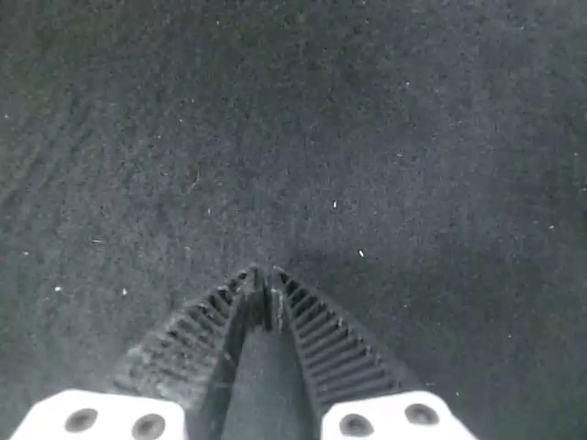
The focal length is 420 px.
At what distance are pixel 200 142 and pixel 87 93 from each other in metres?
0.044

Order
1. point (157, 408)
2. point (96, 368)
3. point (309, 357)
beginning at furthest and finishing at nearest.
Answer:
point (96, 368), point (309, 357), point (157, 408)

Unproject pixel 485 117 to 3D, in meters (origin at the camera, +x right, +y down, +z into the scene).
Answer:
(0.071, -0.035, 0.149)

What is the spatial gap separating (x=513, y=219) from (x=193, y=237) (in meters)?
0.110

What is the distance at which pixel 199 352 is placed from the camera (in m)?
0.093

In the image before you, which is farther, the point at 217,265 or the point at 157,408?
the point at 217,265

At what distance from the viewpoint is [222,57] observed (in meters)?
0.143

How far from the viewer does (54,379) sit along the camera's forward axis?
0.129 meters

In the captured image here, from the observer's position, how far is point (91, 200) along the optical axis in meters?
0.143

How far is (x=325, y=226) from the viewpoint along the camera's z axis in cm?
14.0

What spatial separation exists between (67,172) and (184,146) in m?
0.042

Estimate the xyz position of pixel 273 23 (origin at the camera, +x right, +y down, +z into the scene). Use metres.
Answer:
(-0.005, -0.067, 0.147)

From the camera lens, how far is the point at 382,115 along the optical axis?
5.91 inches

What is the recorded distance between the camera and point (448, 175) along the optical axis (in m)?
0.148

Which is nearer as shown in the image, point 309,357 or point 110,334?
point 309,357

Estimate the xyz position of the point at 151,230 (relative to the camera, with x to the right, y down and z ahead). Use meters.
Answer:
(-0.046, 0.005, 0.140)

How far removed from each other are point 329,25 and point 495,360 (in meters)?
0.131

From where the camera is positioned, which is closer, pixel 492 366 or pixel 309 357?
pixel 309 357

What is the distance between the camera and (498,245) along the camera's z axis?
14.5cm

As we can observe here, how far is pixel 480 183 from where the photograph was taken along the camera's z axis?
0.484ft

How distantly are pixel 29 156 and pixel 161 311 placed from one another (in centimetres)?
7.2

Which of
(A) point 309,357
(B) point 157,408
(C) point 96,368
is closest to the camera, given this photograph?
(B) point 157,408
